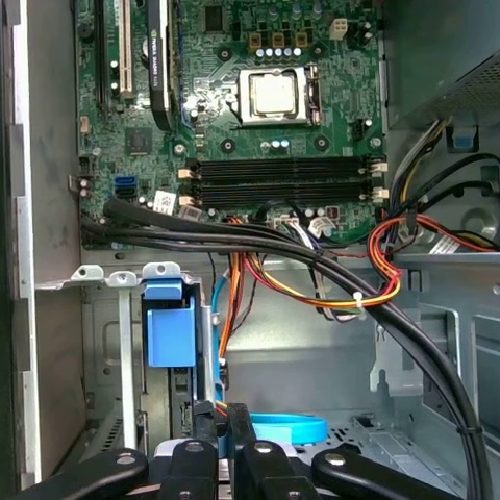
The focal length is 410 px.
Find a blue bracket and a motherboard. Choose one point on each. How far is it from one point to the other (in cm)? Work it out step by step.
Blue bracket: at (170, 327), depth ≈ 18.7 cm
Motherboard: at (223, 108), depth ≈ 33.0 cm
Gap across the image ≈ 15.4 cm
Depth gap = 33.0 − 18.7 = 14.3 cm
Distance = √(gap across the image² + depth gap²) = √(15.4² + 14.3²) = 21.0 cm
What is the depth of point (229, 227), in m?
0.26
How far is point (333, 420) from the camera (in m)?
0.34
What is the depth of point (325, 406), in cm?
34.2
